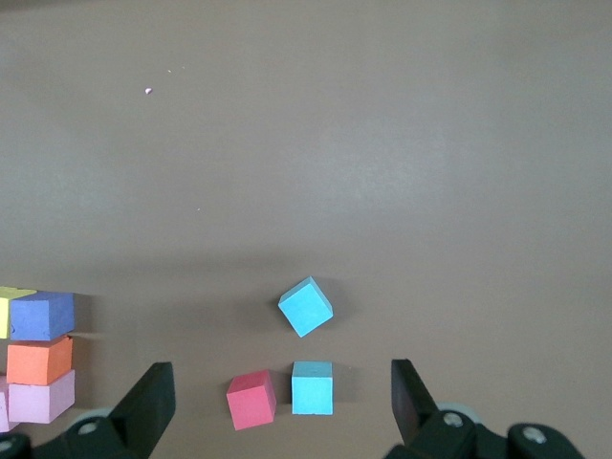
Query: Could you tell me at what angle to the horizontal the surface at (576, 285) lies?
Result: 0°
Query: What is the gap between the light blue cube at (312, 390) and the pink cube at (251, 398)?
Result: 2.5 cm
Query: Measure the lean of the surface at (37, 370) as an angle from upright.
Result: 90°
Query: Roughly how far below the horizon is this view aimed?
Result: 86°
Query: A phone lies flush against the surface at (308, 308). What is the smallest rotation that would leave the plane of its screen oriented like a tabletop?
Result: 1°
